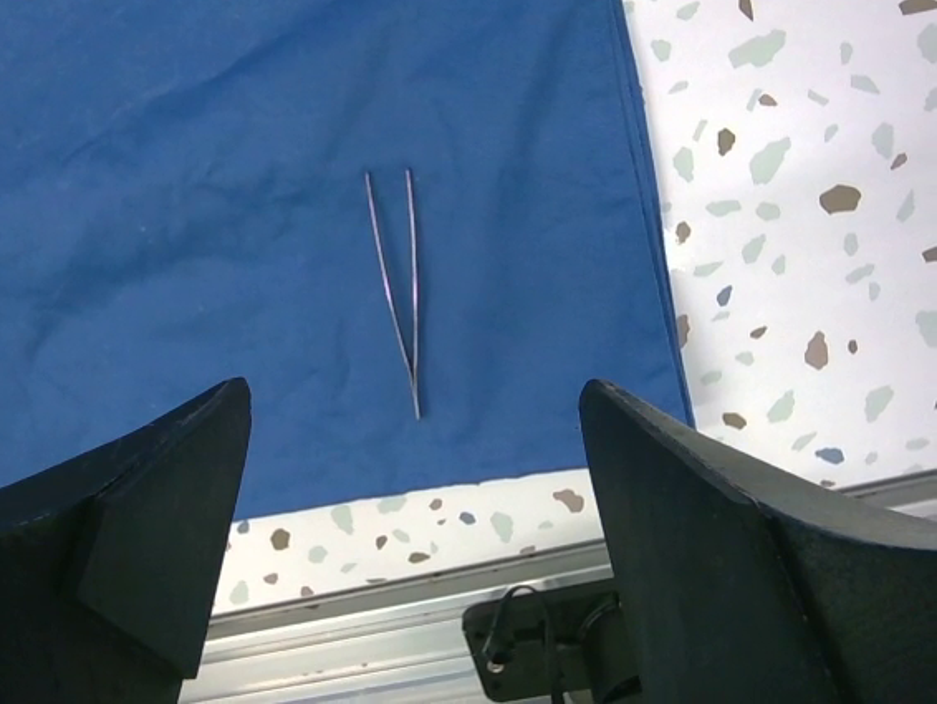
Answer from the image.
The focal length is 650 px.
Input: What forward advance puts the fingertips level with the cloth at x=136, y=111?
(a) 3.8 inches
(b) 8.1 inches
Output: b
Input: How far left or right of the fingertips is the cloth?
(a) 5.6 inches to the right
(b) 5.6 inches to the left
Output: b
